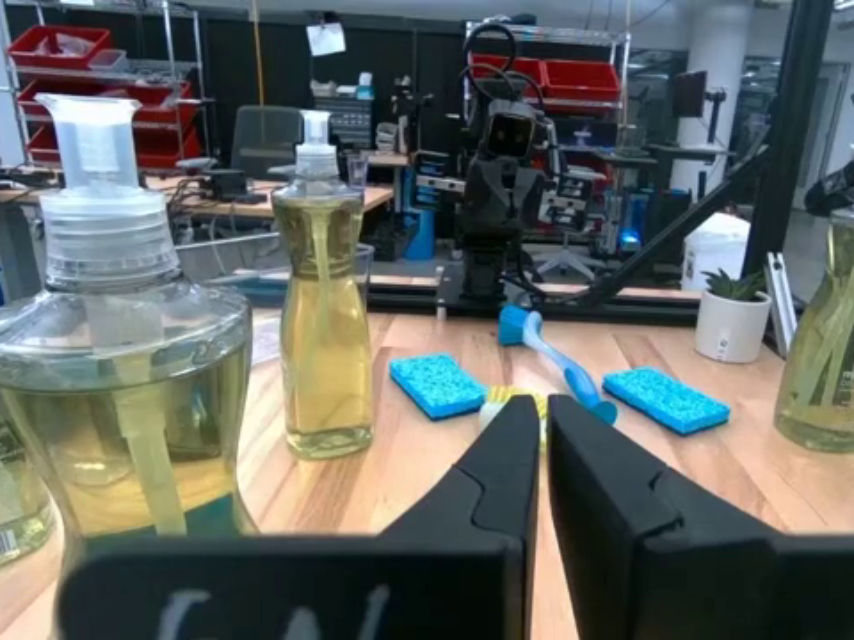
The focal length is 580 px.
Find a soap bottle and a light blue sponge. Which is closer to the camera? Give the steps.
Soap bottle: pixel (840, 352), depth ≈ 46.3 cm
Light blue sponge: pixel (643, 388), depth ≈ 54.9 cm
Comparison: 46.3 < 54.9
Answer: soap bottle
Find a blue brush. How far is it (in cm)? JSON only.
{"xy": [520, 322], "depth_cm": 67.5}
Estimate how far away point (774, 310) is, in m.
0.70
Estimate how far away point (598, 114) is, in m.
4.33
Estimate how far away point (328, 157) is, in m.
0.39
